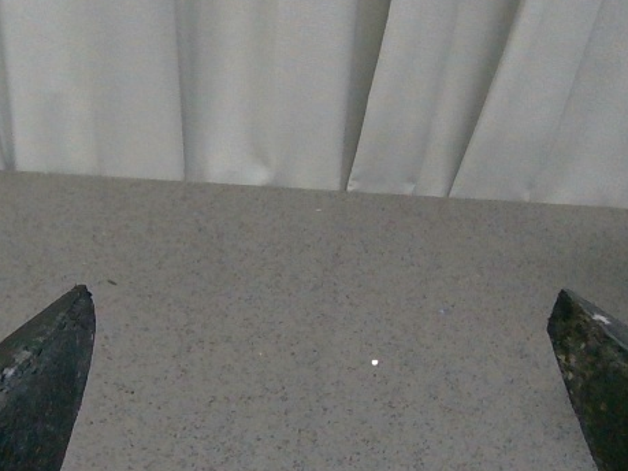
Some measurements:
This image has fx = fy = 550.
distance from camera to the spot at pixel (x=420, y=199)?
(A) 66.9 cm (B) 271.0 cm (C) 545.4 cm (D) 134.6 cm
A
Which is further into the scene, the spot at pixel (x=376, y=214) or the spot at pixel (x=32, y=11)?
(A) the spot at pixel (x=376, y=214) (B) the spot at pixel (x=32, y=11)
A
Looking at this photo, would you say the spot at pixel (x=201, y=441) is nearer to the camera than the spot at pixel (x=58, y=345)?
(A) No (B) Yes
A
